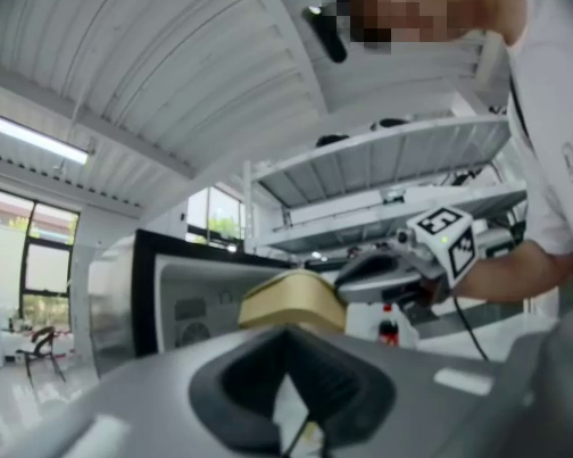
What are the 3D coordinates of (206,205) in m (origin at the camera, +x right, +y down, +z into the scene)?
(-2.449, -0.752, 4.960)

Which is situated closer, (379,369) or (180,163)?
(379,369)

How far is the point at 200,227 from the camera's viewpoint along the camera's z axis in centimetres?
466.9

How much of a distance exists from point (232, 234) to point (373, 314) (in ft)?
18.670

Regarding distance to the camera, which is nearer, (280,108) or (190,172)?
(280,108)

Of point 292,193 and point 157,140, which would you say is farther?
point 157,140

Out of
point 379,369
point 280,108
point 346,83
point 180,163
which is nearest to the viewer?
point 379,369

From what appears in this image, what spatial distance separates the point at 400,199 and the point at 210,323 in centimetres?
815.7

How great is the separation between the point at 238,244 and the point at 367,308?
5820mm

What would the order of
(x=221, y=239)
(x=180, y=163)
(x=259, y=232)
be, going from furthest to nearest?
(x=259, y=232), (x=221, y=239), (x=180, y=163)

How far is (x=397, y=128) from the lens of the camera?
0.750 m

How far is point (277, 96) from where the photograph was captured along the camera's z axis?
1.527m

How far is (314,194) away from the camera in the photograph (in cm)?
141.7

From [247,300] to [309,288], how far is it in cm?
8.9

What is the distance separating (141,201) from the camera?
9.713 ft

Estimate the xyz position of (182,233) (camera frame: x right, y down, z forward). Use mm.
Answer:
(-2708, 95, 4062)

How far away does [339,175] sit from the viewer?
1.158 meters

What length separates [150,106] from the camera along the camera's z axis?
129.3 centimetres

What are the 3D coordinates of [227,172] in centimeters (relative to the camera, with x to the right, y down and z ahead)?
(-81.0, -79.9, 227.2)

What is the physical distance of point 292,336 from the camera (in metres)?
0.094

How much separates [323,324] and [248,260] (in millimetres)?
161

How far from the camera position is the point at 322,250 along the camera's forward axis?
1.362 m

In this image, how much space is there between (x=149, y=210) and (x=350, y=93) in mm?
4005
